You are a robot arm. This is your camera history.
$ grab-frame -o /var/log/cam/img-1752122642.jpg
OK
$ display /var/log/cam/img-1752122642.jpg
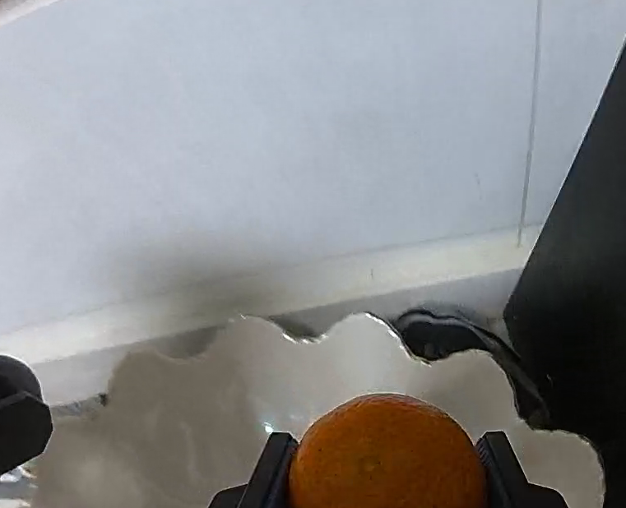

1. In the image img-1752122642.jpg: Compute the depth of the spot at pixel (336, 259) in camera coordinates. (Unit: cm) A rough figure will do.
Around 30 centimeters.
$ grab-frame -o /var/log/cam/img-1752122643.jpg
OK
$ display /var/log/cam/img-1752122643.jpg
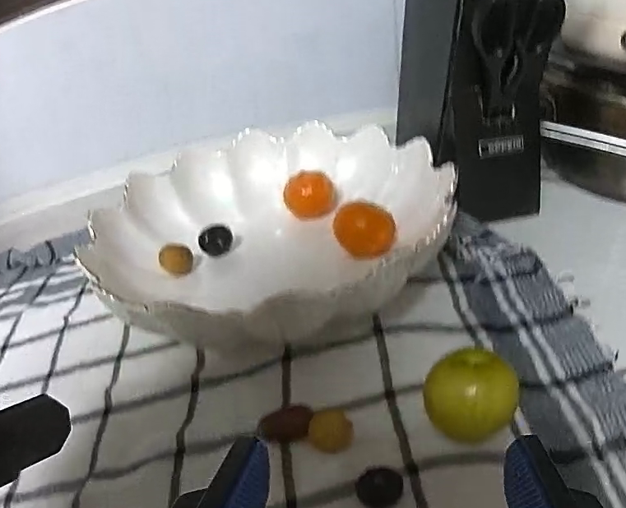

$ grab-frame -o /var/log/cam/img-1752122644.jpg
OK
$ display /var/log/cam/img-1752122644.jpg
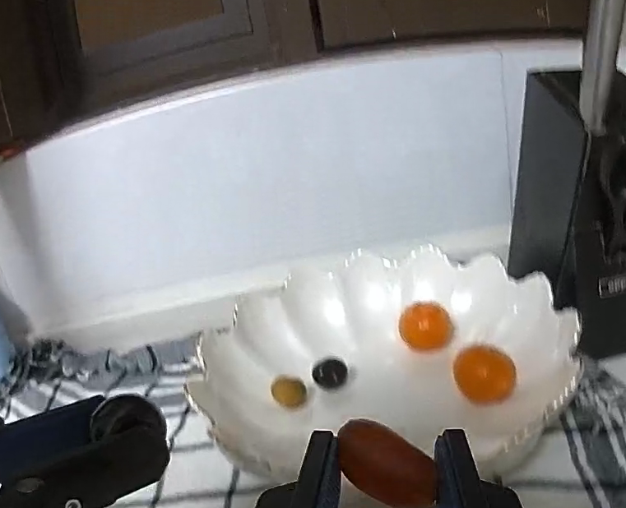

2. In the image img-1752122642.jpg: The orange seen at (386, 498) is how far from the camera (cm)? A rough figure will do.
Around 9 centimeters.
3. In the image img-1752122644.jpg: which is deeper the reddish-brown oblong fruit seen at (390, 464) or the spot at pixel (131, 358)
The spot at pixel (131, 358).
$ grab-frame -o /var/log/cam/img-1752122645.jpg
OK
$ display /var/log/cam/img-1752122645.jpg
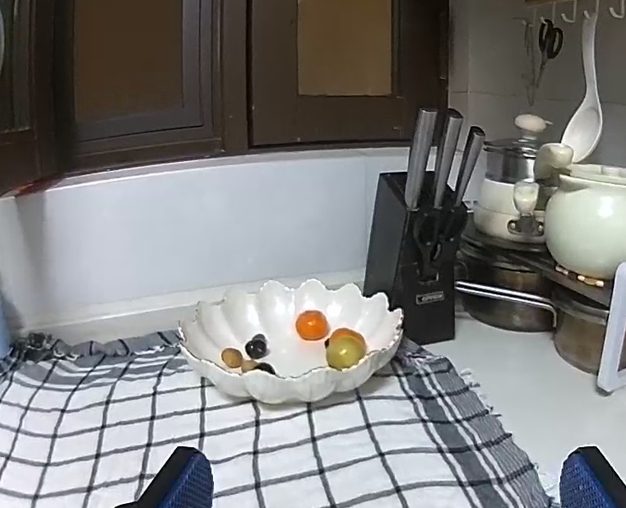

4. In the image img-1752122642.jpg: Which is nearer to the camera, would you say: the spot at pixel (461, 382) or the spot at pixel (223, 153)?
The spot at pixel (461, 382).
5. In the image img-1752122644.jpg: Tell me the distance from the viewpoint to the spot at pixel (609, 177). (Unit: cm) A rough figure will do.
Around 28 centimeters.
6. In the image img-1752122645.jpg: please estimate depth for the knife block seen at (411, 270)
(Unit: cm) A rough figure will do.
Around 67 centimeters.
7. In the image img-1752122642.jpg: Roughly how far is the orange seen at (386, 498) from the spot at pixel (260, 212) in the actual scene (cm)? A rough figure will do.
Around 21 centimeters.
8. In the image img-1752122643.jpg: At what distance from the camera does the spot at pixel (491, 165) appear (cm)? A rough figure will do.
Around 40 centimeters.
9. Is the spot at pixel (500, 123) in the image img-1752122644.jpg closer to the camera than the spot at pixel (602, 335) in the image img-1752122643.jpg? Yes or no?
No.
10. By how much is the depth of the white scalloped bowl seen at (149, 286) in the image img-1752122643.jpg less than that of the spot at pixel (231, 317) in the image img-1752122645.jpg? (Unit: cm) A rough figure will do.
34 centimeters.
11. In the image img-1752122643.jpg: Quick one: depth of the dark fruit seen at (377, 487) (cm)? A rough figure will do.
Around 21 centimeters.
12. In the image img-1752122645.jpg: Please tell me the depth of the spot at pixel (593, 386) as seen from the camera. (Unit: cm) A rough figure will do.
Around 55 centimeters.
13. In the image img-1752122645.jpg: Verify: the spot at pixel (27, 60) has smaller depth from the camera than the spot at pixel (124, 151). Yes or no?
Yes.
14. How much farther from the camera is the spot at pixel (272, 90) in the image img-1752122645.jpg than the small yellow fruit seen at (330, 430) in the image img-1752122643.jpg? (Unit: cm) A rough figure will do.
56 centimeters.
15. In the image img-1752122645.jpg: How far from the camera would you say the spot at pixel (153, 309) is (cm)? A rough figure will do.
Around 76 centimeters.
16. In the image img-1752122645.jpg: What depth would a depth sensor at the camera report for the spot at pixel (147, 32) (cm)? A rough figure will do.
Around 80 centimeters.
